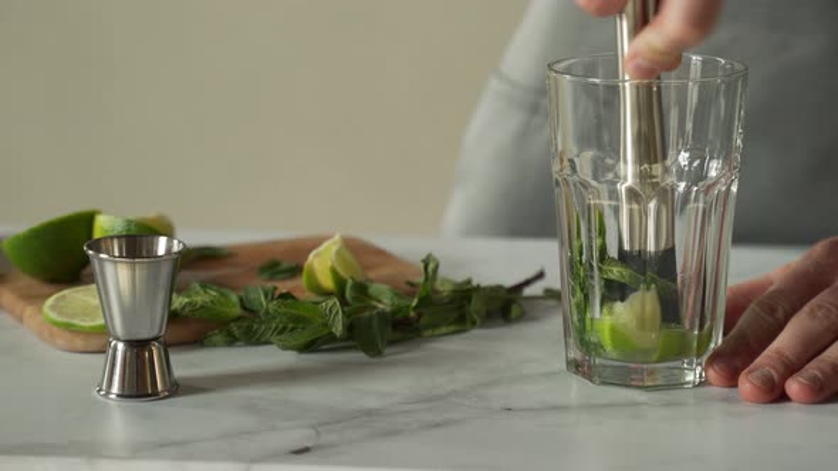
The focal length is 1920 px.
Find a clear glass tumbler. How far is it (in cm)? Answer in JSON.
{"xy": [645, 213], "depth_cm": 86.6}
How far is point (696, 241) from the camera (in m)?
0.877
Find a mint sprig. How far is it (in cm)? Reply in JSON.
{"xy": [365, 314], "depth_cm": 94.7}
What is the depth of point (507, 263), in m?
1.122
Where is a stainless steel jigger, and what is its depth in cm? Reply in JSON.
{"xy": [135, 312], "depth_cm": 85.6}
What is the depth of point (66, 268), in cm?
102.7
